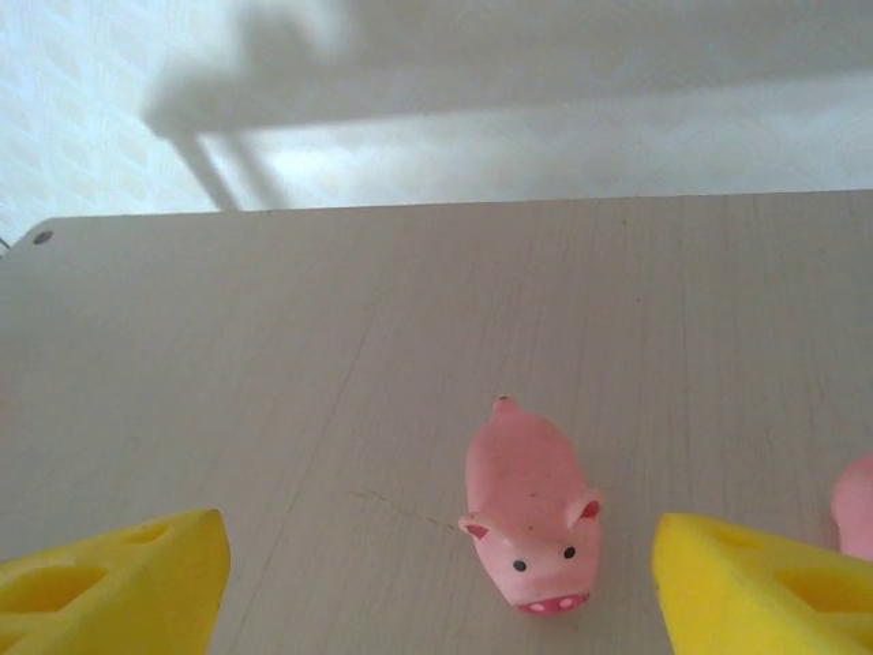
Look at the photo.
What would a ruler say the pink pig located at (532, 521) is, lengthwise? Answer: 4.7 cm
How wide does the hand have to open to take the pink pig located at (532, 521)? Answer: 2.9 cm
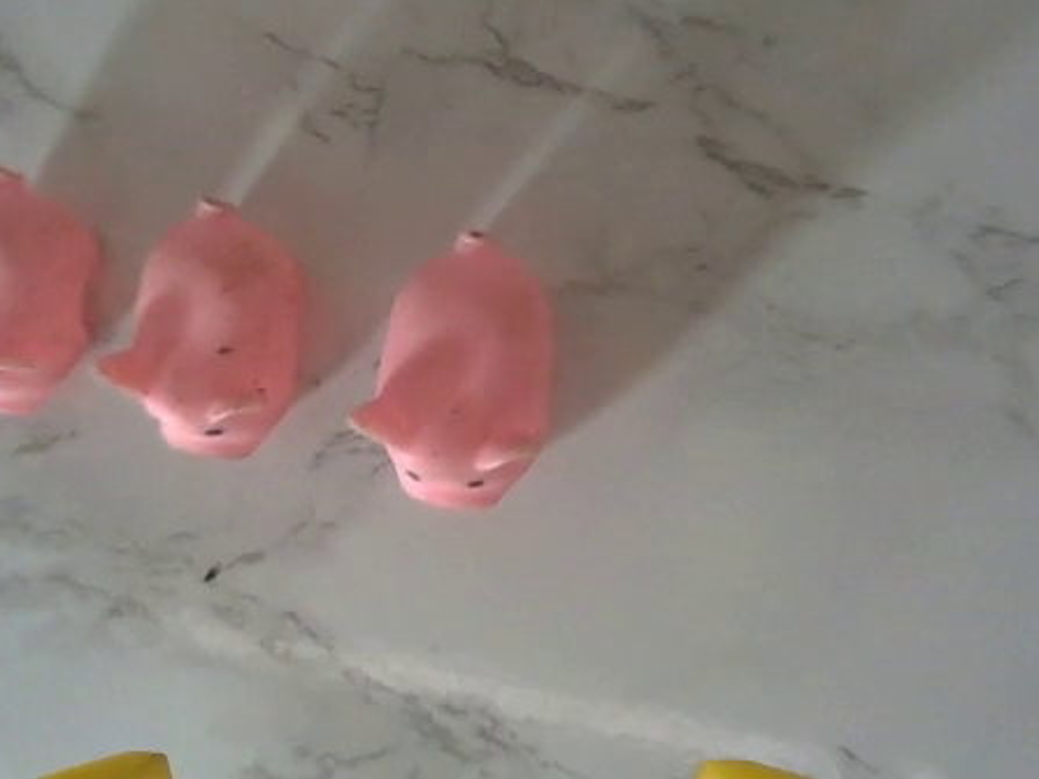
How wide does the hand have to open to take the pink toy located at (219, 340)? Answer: 3.4 cm
